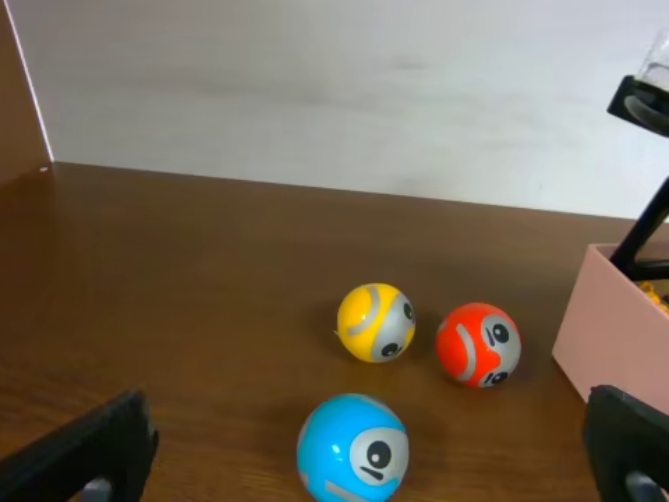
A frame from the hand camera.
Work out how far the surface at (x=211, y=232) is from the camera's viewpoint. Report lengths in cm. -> It's 53.2 cm away.
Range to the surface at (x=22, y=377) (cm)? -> I'd say 33.7 cm.
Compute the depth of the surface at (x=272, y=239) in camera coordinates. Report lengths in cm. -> Its depth is about 52.0 cm.
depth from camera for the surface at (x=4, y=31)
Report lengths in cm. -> Roughly 63.3 cm from the viewpoint.
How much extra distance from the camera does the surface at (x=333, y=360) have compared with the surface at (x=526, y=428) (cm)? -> Looks like 6.0 cm.
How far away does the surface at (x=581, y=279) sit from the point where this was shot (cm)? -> Depth: 31.4 cm.
